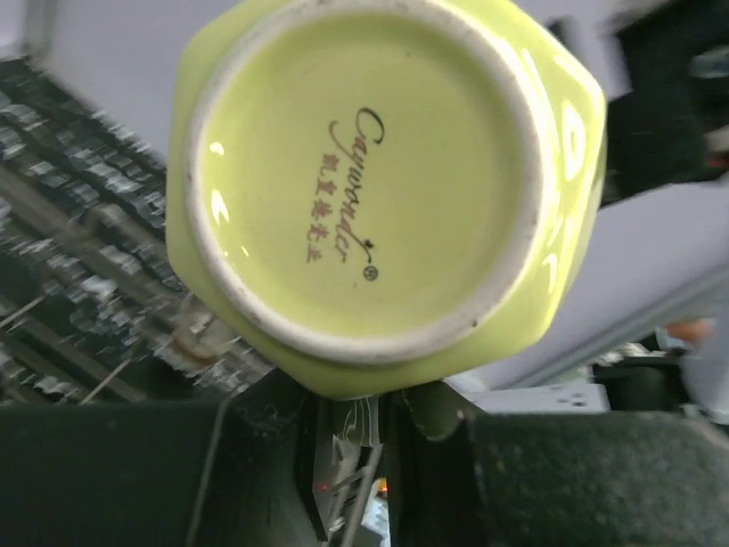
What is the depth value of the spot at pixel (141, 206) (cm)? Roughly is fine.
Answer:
~65 centimetres.
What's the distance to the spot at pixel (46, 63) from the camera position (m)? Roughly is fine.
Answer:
~0.72 metres.
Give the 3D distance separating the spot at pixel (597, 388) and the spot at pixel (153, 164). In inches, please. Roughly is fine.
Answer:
~27 inches.
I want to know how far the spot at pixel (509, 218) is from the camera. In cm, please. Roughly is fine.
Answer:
~7 centimetres.
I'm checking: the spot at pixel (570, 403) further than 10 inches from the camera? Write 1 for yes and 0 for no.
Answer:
1
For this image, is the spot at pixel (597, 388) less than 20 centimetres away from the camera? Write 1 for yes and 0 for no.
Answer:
0
